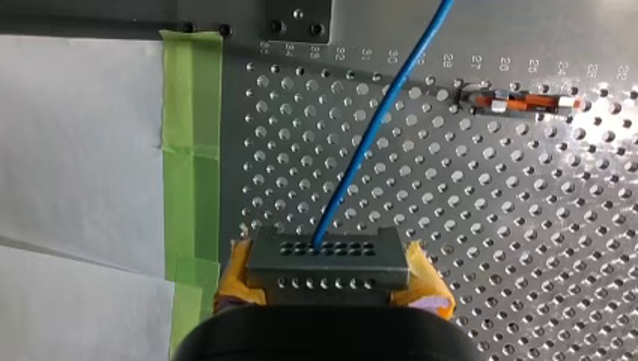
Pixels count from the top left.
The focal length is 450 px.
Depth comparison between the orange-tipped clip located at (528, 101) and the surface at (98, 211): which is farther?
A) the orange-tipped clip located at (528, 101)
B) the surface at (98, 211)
B
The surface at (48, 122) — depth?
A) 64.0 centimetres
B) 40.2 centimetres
B
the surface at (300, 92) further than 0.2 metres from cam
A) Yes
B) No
A
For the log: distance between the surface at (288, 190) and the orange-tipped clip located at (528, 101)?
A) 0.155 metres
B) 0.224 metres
B
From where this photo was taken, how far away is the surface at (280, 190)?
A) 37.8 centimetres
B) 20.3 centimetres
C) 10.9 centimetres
A
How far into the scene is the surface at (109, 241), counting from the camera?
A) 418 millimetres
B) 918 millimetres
A
